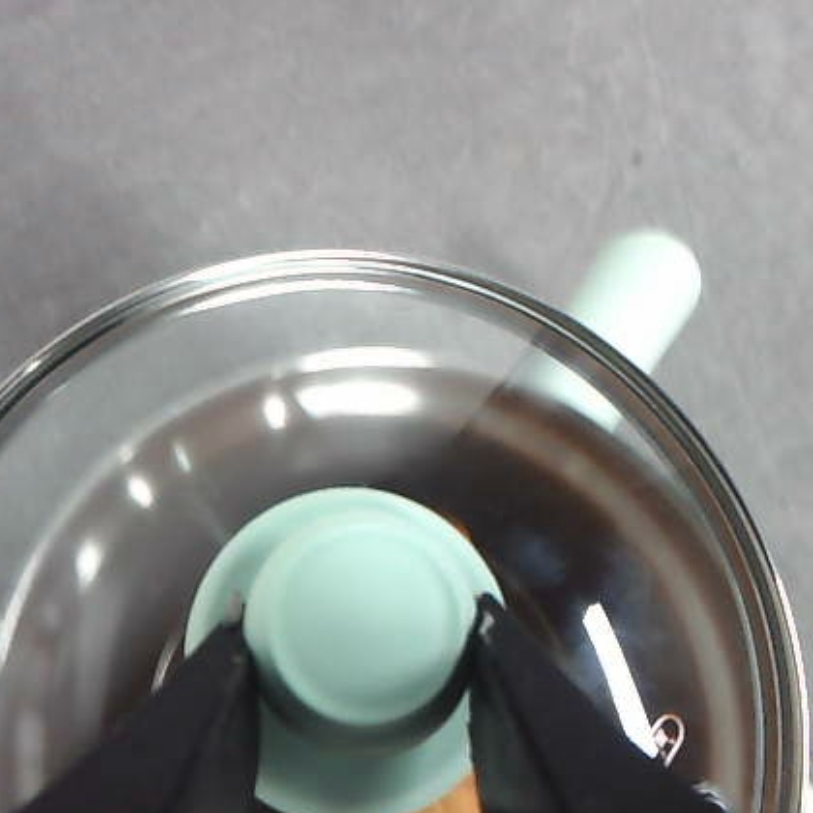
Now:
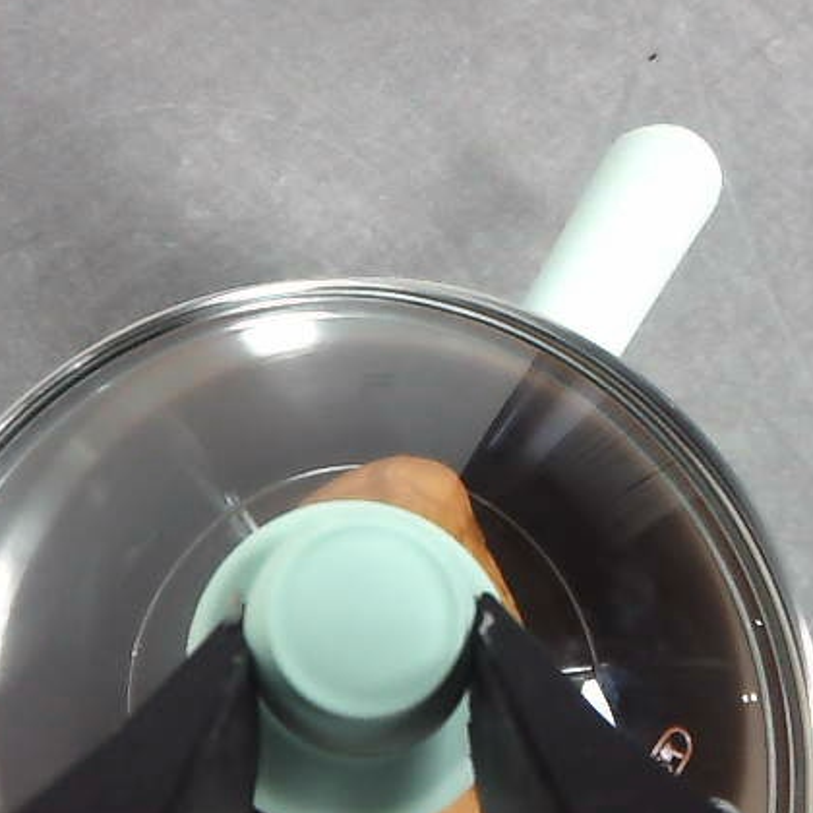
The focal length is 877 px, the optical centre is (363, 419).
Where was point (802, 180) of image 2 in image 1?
[767, 280]
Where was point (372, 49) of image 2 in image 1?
[381, 135]
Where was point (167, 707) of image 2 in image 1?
on the gripper
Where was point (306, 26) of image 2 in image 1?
[322, 110]
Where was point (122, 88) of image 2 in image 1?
[149, 155]
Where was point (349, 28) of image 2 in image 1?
[361, 115]
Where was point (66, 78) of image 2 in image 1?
[96, 143]
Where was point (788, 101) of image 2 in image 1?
[756, 207]
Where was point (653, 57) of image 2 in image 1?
[637, 160]
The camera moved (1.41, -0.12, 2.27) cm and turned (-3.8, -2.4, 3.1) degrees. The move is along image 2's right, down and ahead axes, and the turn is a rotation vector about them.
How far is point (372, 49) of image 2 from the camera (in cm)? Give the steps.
In image 1: (381, 135)
Lens distortion: small
With the camera's turn undone = (381, 135) rotated by (3.8, 2.4, -3.1) degrees = (401, 67)
Disparity in x = 401 − 372 = 29 px
Pixels from centre = 401 − 363 = 38 px
Depth = (focal length × move right − pixels from centre × move ahead) ÷ disparity = (877 × 1.41 − 38 × 2.27) ÷ 29 = (1236.57 − 86.26) ÷ 29 = 1150.31 ÷ 29 = 39.7 cm
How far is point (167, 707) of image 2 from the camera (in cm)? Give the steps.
In image 1: it moves with the camera, so can't triangulate
Estimated depth ≈ 9.2 cm
